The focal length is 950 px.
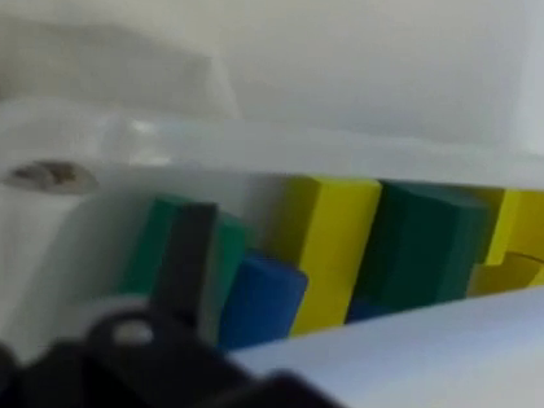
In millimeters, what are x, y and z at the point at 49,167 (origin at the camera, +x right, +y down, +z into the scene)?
(-58, -10, 250)

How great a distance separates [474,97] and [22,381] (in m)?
0.27

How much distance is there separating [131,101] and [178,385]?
163 millimetres

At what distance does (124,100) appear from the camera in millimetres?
258

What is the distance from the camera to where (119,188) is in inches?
10.51

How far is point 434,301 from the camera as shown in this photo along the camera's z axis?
31.1 centimetres

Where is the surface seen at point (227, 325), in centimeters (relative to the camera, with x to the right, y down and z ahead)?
(-1.2, 3.4, 27.1)

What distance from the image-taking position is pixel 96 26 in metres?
0.20

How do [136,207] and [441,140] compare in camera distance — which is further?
[441,140]

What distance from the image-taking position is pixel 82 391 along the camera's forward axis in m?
0.12

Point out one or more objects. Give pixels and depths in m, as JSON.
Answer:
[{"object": "lunchbox", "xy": [364, 153], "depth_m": 0.325}]

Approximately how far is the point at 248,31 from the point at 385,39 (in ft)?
0.20

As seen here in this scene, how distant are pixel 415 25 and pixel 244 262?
0.11 m

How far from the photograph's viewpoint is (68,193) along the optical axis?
25.8 centimetres

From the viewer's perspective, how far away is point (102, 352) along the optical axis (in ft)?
0.37

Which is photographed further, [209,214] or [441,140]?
[441,140]

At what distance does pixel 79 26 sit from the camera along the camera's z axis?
0.20m

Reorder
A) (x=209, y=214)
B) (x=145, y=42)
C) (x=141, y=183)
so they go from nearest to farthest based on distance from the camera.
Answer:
(x=209, y=214) < (x=145, y=42) < (x=141, y=183)
